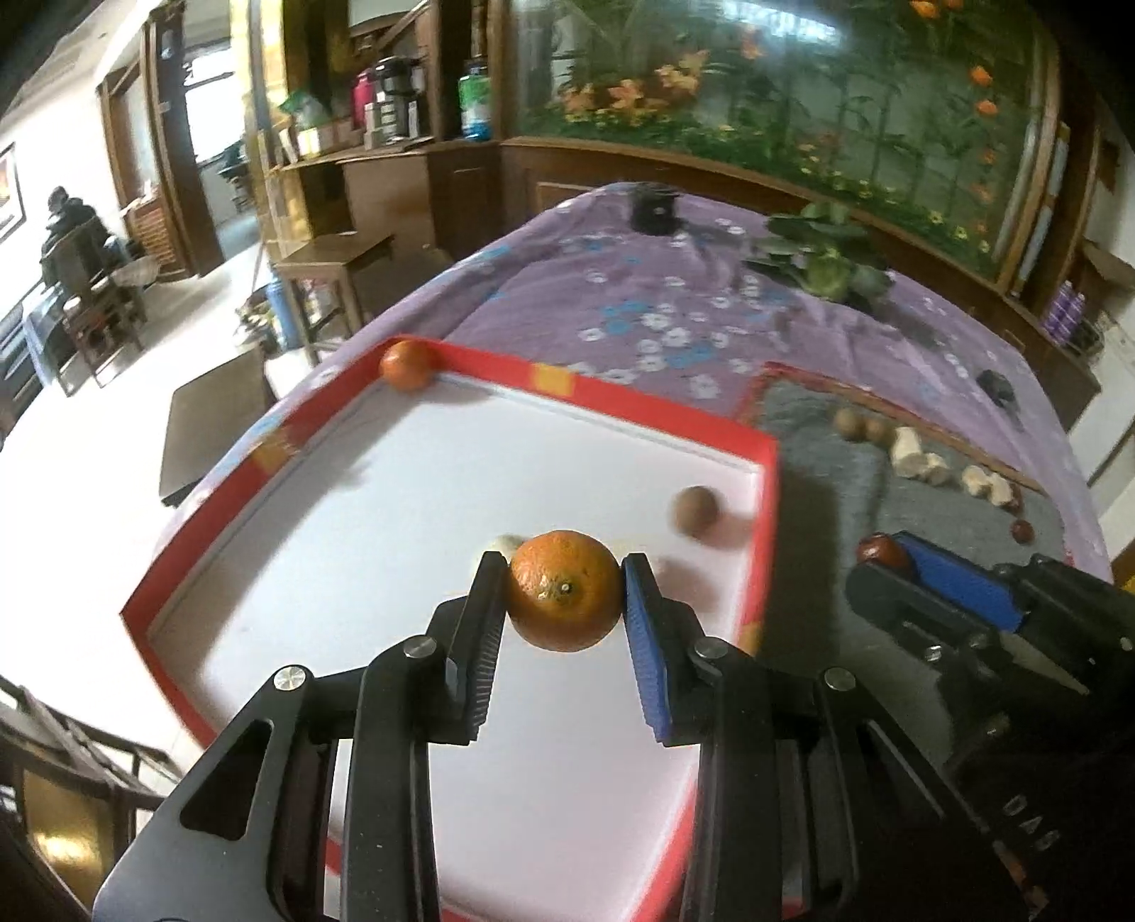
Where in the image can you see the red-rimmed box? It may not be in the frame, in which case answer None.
(233,484)

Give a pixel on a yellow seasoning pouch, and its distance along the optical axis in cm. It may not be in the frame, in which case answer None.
None

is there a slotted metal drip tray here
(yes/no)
no

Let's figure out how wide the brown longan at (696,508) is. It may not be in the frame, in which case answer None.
2.6 centimetres

